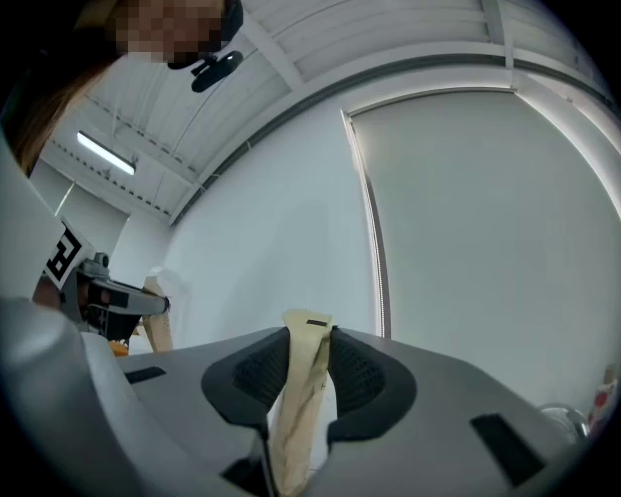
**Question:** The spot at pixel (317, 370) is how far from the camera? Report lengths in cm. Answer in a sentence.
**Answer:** From the lens, the spot at pixel (317, 370) is about 9.8 cm away.

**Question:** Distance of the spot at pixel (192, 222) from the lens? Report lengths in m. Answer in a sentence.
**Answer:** From the viewpoint of this photo, the spot at pixel (192, 222) is 1.507 m away.

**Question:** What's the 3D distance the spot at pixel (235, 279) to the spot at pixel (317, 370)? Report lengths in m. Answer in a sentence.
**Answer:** The real-world distance between the spot at pixel (235, 279) and the spot at pixel (317, 370) is approximately 0.551 m.

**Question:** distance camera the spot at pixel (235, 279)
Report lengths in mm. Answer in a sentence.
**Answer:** The distance from the camera to the spot at pixel (235, 279) is 557 mm.

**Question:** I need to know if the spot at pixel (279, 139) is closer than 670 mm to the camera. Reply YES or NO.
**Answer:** NO

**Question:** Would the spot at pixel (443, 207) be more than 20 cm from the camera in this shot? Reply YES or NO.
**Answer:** YES

